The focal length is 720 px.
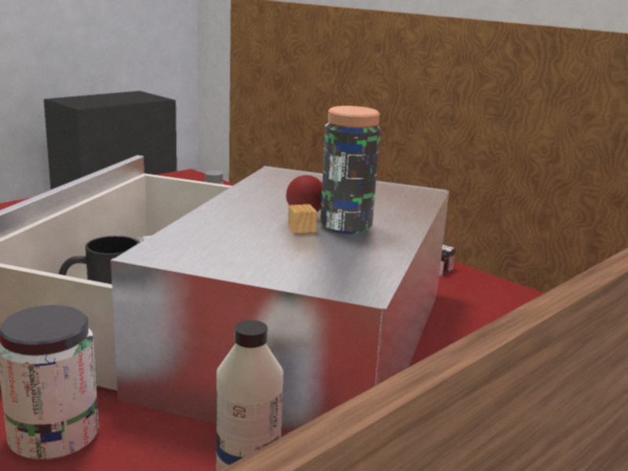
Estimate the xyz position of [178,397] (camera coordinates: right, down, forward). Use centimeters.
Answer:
(-14.6, 17.5, 77.9)

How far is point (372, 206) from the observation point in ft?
2.831

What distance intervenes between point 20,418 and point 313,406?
28.1 cm

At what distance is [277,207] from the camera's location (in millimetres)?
945

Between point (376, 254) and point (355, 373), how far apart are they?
0.505ft

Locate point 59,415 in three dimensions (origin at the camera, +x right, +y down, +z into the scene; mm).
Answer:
(-242, 171, 687)

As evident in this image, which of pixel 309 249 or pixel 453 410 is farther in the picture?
pixel 309 249

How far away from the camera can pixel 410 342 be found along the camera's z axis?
885mm

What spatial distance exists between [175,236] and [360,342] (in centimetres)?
26.4

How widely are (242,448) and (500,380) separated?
12.60 inches

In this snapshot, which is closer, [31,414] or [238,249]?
[31,414]

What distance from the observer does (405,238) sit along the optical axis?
85.8 centimetres

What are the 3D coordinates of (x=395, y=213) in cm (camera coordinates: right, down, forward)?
(10.7, -2.9, 94.8)

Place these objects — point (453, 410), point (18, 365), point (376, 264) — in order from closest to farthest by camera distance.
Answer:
point (453, 410) < point (18, 365) < point (376, 264)

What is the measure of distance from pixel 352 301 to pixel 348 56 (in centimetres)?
91.8

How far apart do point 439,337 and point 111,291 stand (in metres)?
0.450

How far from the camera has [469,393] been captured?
39.8cm

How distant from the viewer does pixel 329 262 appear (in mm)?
774

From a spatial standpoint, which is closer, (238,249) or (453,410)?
(453,410)

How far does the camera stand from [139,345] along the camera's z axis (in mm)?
773

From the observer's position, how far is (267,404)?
0.657 meters

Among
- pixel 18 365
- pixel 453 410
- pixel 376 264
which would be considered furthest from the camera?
pixel 376 264

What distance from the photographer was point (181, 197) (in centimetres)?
118.5
